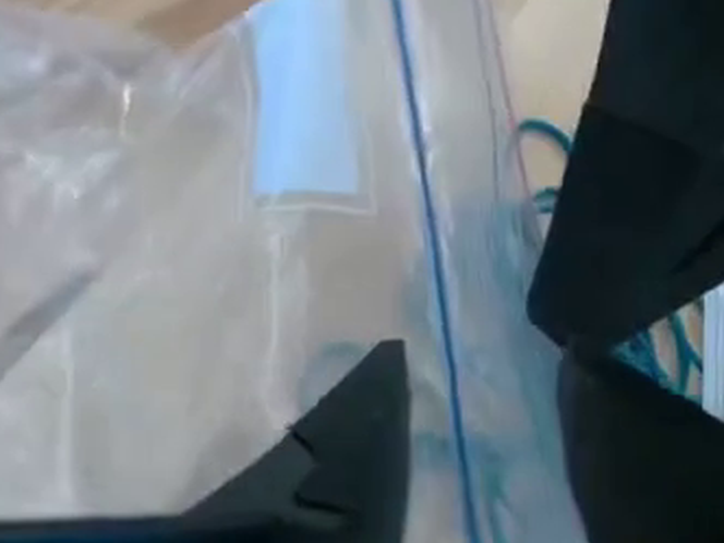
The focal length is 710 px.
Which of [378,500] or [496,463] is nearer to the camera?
[378,500]

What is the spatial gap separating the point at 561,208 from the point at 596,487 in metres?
0.048

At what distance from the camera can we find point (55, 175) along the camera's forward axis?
169 millimetres

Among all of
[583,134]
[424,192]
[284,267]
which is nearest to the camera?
[583,134]

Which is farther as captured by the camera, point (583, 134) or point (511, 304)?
point (511, 304)

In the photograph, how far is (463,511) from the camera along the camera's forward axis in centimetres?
19.9

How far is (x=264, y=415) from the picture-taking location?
0.178 metres

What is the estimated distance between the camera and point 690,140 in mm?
98

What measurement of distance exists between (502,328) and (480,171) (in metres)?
0.055

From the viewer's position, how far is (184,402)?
16.9 cm

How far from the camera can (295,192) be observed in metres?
0.200

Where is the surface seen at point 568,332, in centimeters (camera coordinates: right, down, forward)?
(3.3, 1.0, 11.2)

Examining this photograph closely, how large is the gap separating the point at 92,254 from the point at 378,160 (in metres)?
0.089

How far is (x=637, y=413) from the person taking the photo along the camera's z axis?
0.253ft

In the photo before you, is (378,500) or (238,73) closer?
(378,500)

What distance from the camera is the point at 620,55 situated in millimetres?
109

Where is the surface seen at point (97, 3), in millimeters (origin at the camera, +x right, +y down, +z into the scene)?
(-67, -69, 186)

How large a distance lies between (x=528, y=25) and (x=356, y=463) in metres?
0.247

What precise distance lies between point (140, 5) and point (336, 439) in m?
0.158

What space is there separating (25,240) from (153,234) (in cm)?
2.8

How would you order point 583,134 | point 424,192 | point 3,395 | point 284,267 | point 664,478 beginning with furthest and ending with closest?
point 424,192 > point 284,267 > point 3,395 > point 583,134 > point 664,478

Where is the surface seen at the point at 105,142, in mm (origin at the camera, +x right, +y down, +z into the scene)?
(-61, -31, 177)

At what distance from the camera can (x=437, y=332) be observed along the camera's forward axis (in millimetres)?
211
